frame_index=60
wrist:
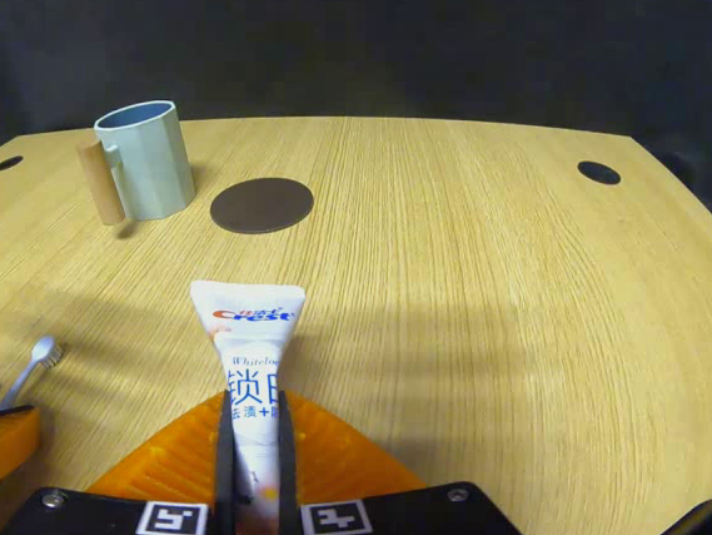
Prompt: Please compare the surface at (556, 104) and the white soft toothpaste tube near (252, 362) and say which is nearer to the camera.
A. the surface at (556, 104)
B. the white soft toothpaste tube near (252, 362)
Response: B.

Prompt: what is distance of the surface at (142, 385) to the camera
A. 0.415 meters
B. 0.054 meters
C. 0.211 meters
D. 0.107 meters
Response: C.

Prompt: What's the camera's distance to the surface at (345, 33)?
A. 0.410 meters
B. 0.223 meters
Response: A.

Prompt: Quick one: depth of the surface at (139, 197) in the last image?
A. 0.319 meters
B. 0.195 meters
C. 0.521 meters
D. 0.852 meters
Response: A.

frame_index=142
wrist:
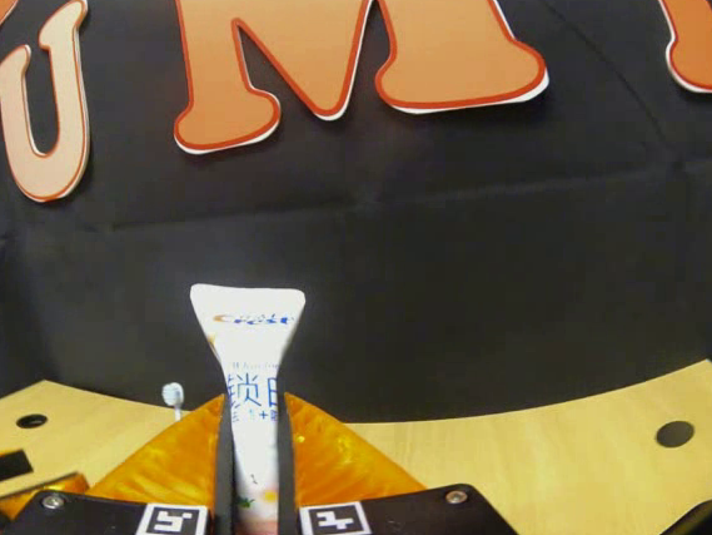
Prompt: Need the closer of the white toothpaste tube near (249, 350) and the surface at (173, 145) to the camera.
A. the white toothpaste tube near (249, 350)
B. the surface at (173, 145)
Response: A.

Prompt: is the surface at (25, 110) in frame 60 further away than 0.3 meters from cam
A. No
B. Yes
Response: B.

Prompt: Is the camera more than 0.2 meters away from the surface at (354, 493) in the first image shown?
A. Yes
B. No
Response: B.

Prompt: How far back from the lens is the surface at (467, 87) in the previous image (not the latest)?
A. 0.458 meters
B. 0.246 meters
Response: A.

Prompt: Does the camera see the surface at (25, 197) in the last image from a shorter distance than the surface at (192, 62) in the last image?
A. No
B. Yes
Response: A.

